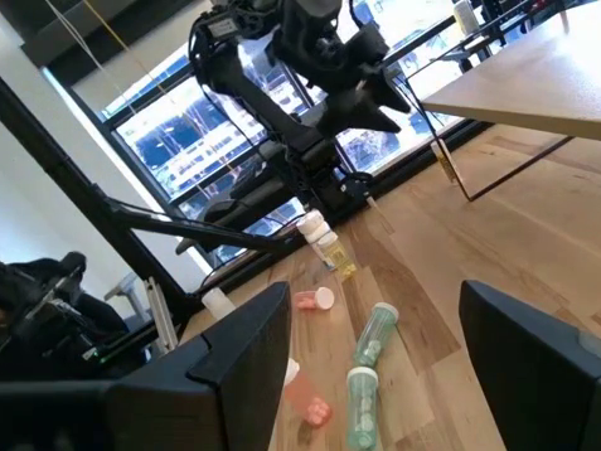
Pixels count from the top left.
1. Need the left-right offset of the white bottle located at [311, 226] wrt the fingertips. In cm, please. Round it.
5cm left
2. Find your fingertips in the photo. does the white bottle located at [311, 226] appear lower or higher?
Higher
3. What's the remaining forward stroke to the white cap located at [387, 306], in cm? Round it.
Roughly 26cm
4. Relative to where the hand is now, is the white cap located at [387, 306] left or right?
Right
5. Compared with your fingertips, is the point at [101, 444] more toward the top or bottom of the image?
Bottom
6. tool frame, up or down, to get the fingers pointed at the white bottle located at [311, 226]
Down
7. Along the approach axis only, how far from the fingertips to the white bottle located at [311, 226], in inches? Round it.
Roughly 16in
